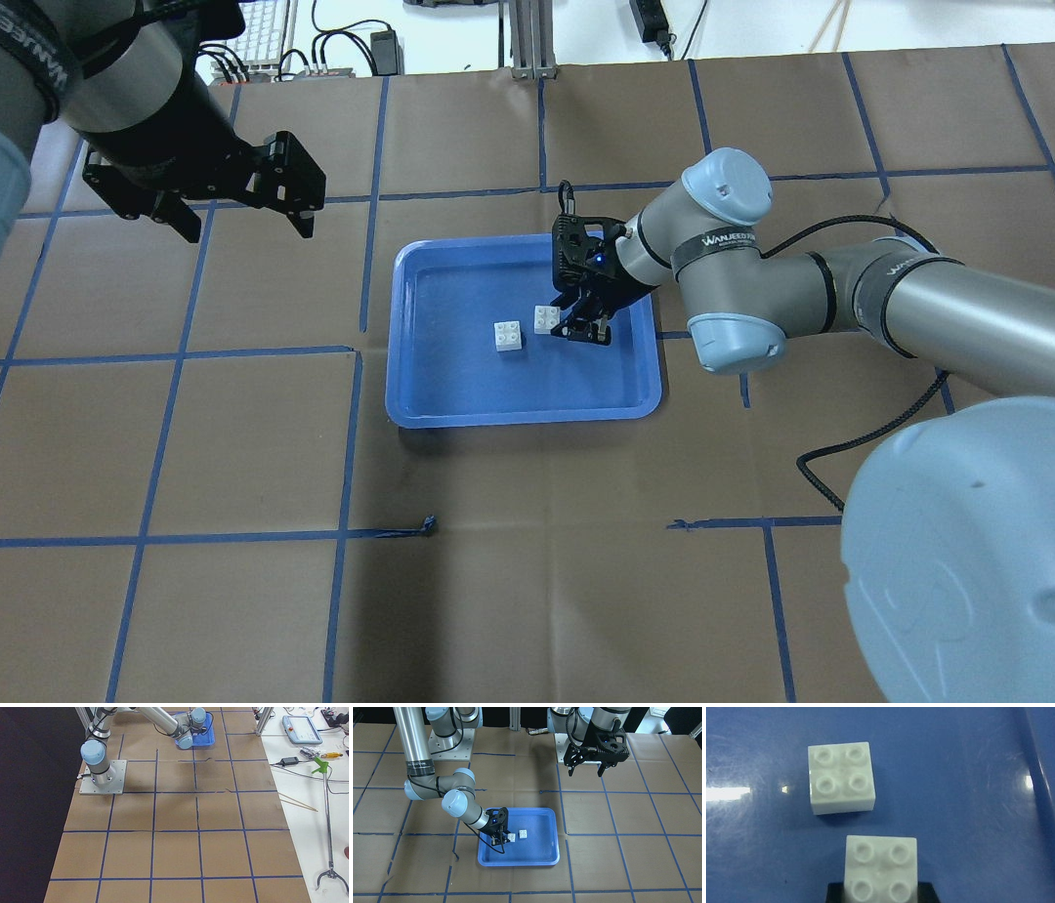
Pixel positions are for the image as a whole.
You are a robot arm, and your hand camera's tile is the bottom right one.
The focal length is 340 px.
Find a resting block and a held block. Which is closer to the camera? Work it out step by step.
Resting block: at (842, 778), depth ≈ 16.8 cm
Held block: at (882, 873), depth ≈ 14.6 cm
Compare the depths: 14.6 < 16.8
Closer: held block
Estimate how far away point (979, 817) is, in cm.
18.4
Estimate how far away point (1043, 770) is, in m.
0.195
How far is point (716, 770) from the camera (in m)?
0.191
